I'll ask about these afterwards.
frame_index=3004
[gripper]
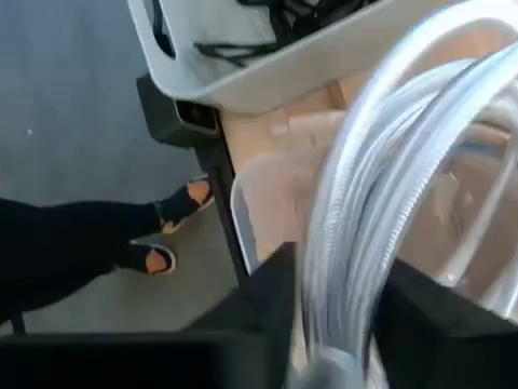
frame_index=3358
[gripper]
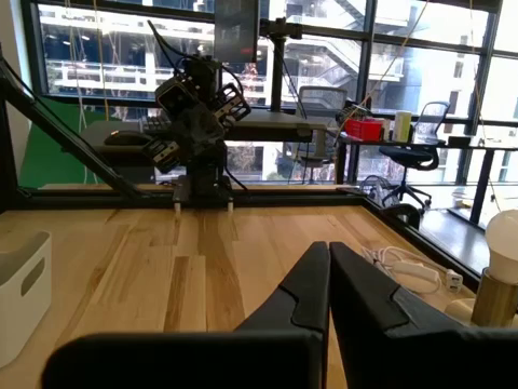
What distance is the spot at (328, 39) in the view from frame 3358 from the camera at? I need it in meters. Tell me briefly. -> The depth is 3.72 meters.
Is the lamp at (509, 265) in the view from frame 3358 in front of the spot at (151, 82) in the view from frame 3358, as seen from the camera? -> yes
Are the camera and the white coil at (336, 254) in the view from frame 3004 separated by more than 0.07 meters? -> yes
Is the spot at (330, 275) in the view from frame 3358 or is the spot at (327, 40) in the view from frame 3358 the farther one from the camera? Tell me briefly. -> The spot at (327, 40) in the view from frame 3358, by depth.
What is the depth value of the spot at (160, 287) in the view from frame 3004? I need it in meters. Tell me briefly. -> About 1.33 meters from the camera.
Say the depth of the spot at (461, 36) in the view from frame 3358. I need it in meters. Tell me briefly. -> About 3.93 meters from the camera.
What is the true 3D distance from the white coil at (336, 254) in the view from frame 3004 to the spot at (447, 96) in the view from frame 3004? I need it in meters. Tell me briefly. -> Best guess: 0.05 meters.
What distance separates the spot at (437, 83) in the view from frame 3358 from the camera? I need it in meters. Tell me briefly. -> Maybe 4.06 meters.
